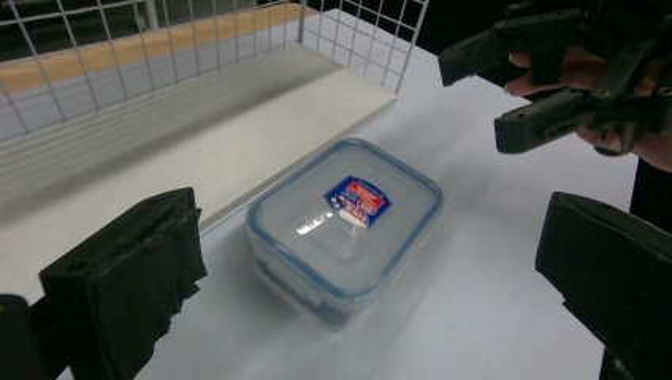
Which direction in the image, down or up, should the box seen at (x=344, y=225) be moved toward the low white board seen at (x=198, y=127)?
up
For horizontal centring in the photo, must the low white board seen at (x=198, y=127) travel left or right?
right
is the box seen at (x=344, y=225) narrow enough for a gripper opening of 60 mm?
nope
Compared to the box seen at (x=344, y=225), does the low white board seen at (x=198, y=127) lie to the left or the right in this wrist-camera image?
left
